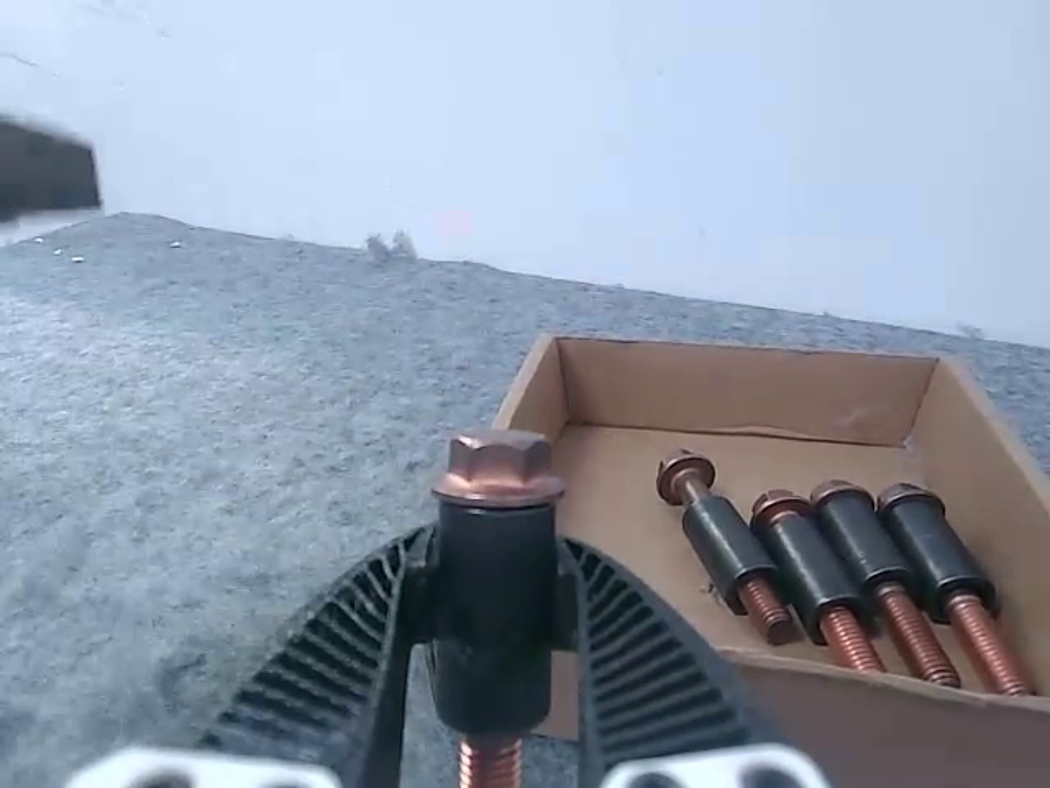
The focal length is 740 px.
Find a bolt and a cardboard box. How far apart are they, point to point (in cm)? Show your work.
Bolt: at (686, 475), depth: about 25.1 cm
Cardboard box: at (796, 419), depth: about 28.2 cm
Gap across the image: about 5.1 cm
Depth gap = 28.2 - 25.1 = 3.1 cm
Straight-line distance = sqrt(gap across the image^2 + depth gap^2) = sqrt(5.1^2 + 3.1^2) = 6.0 cm
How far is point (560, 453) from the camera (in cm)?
28.8
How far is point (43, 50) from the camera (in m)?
0.582
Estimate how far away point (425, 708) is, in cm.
19.0
